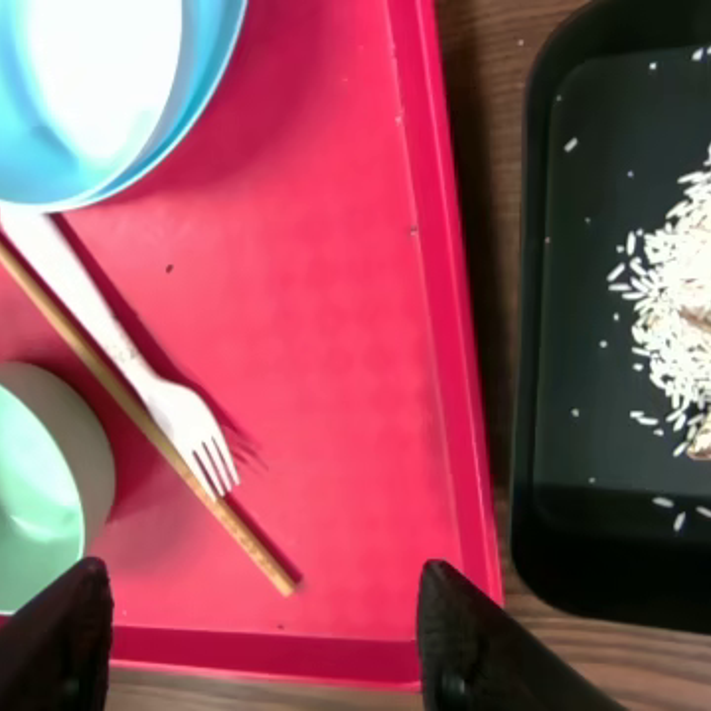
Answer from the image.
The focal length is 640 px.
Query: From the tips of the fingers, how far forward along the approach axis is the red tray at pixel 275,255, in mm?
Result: About 172mm.
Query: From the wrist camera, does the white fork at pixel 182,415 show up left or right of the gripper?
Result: Left.
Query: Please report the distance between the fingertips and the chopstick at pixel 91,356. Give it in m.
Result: About 0.209m.
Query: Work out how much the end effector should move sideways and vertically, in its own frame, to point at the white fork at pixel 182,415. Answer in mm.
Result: Left by 36mm, down by 68mm.
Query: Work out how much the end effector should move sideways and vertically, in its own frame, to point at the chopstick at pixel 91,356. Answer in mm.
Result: Left by 78mm, down by 49mm.
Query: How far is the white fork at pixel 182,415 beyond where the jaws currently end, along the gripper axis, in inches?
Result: About 6.7in.
